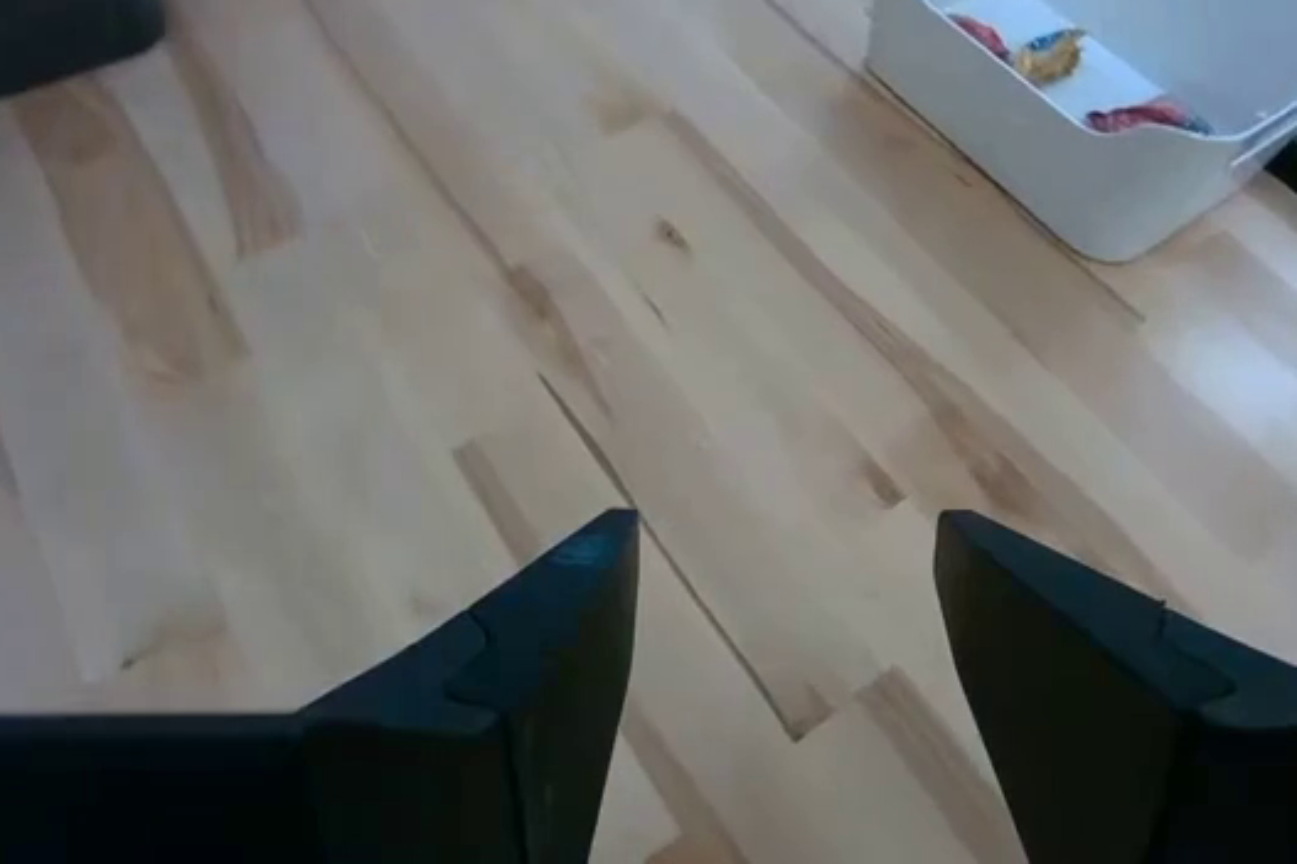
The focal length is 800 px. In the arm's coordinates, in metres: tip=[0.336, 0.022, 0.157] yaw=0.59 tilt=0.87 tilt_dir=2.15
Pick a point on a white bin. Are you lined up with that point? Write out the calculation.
White bin: pixel (1253, 48)
Where the gripper would land if it went straight down: (759, 739)
Error right in the picture ≈ 0.232 m
Error up in the picture ≈ 0.297 m
Picture right, in the arm's axes = (cos(yaw), sin(yaw)) = (cos(0.59), sin(0.59)) = (0.831, 0.556)
Picture up, in the arm's axes = (-sin(yaw), cos(yaw)) = (-0.556, 0.831)
Move = error right × picture right + error up × picture up = 0.232 × (0.831, 0.556) + 0.297 × (-0.556, 0.831) = (0.028, 0.376) m
Goal = tip + move = (0.336, 0.022) + (0.028, 0.376) = (0.364, 0.398) m
Distance to move = √(0.028² + 0.376²) = 0.377 m
Lined up (within 0.02 m)? 0.377 ≥ 0.02, so no
